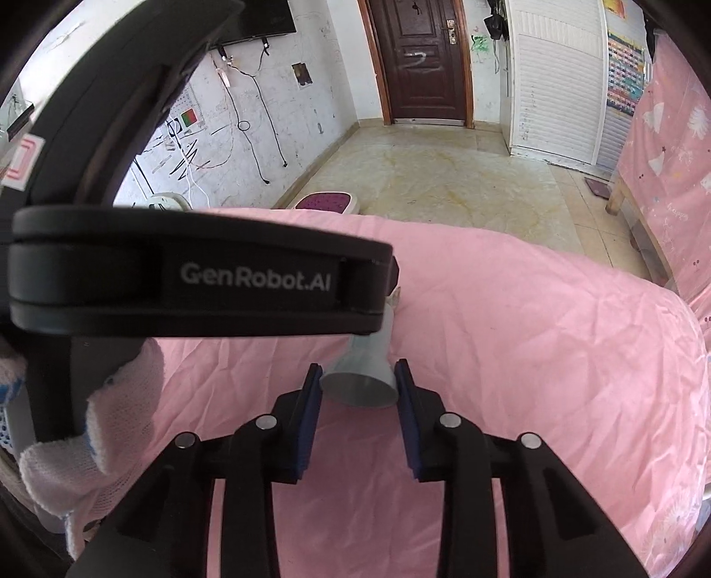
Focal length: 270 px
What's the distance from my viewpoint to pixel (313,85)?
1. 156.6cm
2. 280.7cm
1
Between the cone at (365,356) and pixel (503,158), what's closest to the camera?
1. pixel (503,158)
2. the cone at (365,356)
2
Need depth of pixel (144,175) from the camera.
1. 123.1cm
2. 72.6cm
2
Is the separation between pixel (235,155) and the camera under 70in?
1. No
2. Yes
2
